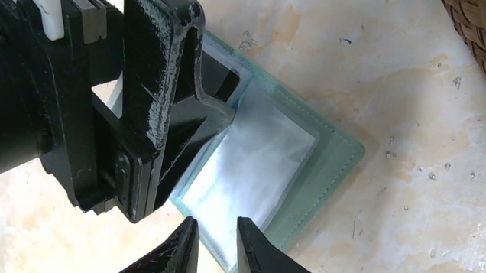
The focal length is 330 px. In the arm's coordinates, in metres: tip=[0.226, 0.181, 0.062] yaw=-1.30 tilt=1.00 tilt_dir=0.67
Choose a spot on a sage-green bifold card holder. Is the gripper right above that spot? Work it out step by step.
Sage-green bifold card holder: at (268, 170)
Where the gripper would land: (264, 213)
Offset right in the picture ≈ 0.003 m
Offset up in the picture ≈ 0.025 m
Picture right, in the arm's axes = (cos(yaw), sin(yaw)) = (cos(-1.30), sin(-1.30)) = (0.267, -0.964)
Picture up, in the arm's axes = (-sin(yaw), cos(yaw)) = (0.964, 0.267)
Move = offset right * picture right + offset up * picture up = 0.003 * (0.267, -0.964) + 0.025 * (0.964, 0.267) = (0.025, 0.004) m
Target = tip + move = (0.226, 0.181) + (0.025, 0.004) = (0.251, 0.185) m
Distance to move = sqrt(0.025^2 + 0.004^2) = 0.025 m
Lined up (within 0.02 m)? 0.025 >= 0.02, so no
